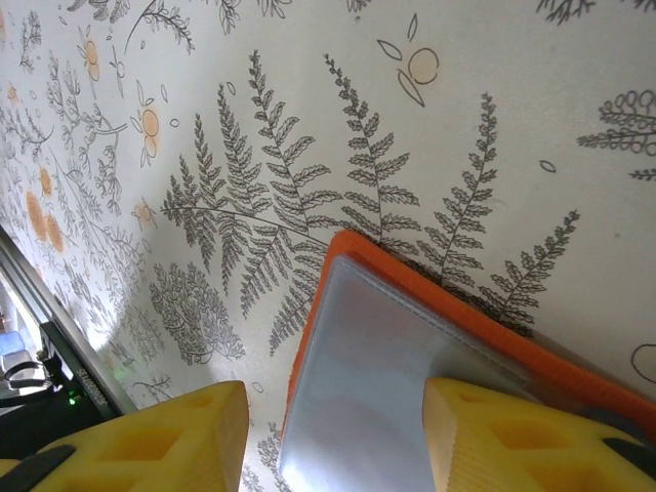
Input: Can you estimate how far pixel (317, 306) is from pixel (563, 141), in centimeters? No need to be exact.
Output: roughly 7 centimeters
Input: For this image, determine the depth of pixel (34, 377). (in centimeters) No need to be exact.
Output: roughly 38 centimeters
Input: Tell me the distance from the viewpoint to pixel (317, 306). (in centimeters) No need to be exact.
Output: roughly 12 centimeters
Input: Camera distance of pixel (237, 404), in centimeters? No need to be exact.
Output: roughly 8 centimeters
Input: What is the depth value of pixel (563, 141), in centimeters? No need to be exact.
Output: roughly 7 centimeters
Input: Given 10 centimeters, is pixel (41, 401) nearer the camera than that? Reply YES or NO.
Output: NO
